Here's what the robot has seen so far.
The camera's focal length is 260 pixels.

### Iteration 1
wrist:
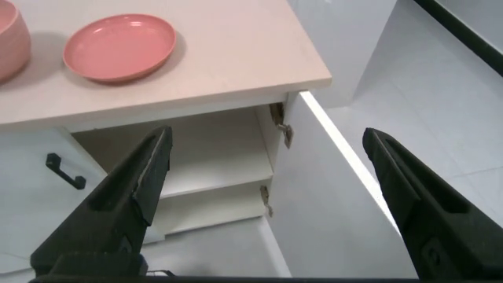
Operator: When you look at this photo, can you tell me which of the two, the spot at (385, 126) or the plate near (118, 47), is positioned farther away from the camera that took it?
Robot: Probably the spot at (385, 126).
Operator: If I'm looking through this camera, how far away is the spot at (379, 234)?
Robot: I'd estimate 314 mm.

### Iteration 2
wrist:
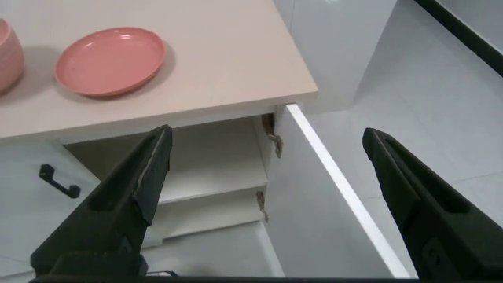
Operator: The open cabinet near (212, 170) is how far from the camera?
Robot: Roughly 723 mm.
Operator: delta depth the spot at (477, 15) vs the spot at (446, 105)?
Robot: Depth difference is 232 mm.
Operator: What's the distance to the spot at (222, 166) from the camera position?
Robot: It's about 728 mm away.
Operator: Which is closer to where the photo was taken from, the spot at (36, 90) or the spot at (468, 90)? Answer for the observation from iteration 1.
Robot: The spot at (36, 90) is the nearer one.
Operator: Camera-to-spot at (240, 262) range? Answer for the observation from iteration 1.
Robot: Its depth is about 936 mm.

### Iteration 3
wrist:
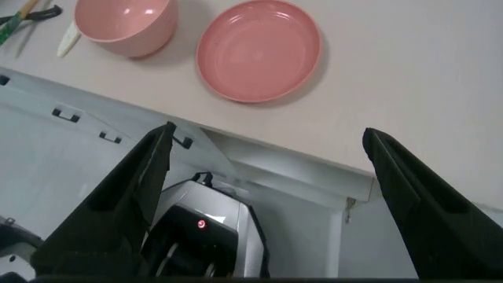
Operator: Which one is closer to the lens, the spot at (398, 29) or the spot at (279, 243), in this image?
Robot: That's the spot at (398, 29).
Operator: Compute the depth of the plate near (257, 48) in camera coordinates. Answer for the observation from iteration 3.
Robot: 385 mm or so.
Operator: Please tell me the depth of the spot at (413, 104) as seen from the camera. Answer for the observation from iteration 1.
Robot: Roughly 1418 mm.
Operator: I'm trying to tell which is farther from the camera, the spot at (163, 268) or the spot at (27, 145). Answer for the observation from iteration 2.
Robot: Looks like the spot at (163, 268).
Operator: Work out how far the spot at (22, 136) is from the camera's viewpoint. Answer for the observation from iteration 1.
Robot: Somewhere near 354 mm.
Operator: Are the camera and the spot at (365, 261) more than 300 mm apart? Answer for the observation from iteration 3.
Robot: yep
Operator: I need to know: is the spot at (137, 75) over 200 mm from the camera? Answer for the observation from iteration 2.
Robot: yep
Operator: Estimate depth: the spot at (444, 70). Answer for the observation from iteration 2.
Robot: 1564 mm or so.
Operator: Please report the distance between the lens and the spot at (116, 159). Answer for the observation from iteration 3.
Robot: The spot at (116, 159) sits about 1255 mm away.
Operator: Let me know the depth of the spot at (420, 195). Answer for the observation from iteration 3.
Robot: About 82 mm.
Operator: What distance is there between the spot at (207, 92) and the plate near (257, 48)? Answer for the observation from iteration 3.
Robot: 103 mm
